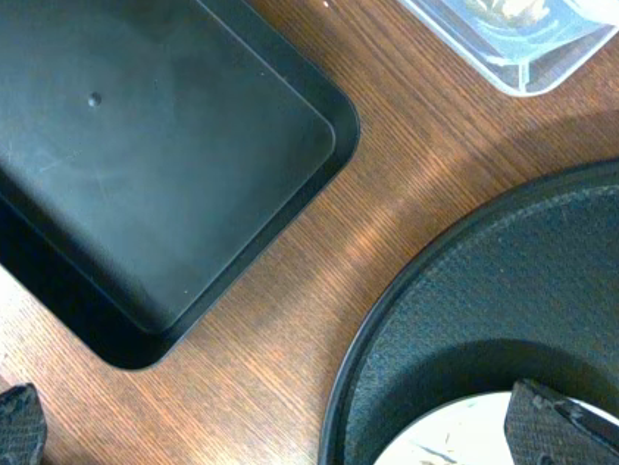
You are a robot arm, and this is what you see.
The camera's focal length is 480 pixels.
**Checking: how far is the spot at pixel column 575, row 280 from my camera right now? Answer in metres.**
0.281m

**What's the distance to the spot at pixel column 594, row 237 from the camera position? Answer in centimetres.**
27.8cm

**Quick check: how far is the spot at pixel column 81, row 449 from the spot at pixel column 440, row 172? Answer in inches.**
11.1in

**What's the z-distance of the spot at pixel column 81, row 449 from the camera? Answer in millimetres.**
294mm

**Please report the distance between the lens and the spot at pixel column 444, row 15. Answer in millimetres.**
269mm

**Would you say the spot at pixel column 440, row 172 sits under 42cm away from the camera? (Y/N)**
Y

